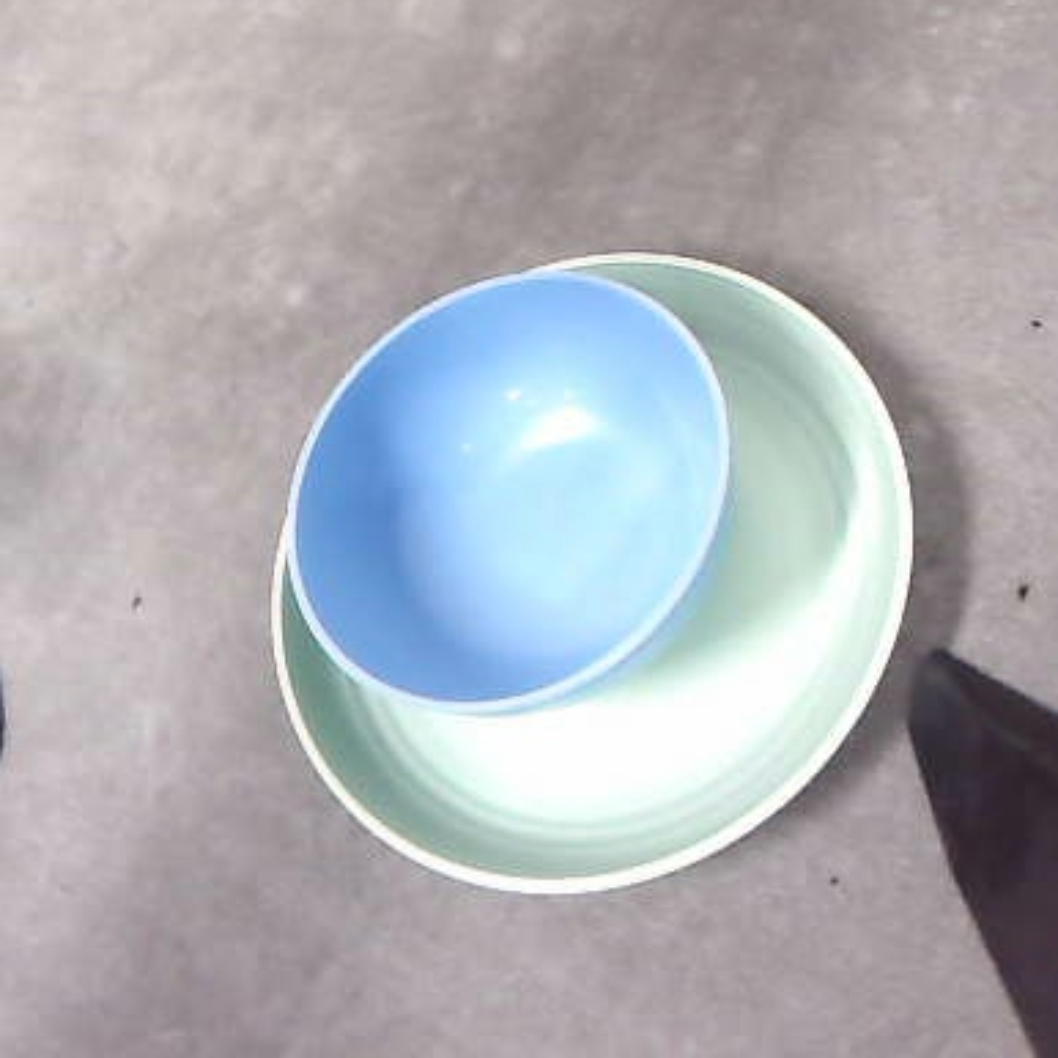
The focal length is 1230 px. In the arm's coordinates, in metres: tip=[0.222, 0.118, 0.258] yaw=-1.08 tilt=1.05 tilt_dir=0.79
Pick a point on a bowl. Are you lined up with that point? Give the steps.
Bowl: at (502, 489)
Going straight down, the gripper lands at: (907, 1026)
Gap right in the picture ~ -0.094 m
Gap up in the picture ~ 0.161 m
Picture right, in the arm's axes = (cos(yaw), sin(yaw)) = (cos(-1.08), sin(-1.08)) = (0.471, -0.882)
Picture up, in the arm's axes = (-sin(yaw), cos(yaw)) = (0.882, 0.471)
Move = gap right * picture right + gap up * picture up = -0.094 * (0.471, -0.882) + 0.161 * (0.882, 0.471) = (0.098, 0.159) m
Goal = tip + move = (0.222, 0.118) + (0.098, 0.159) = (0.320, 0.277) m
Length of the move = sqrt(0.098**2 + 0.159**2) = 0.187 m
Lined up (within 0.02 m)? 0.187 >= 0.02, so no
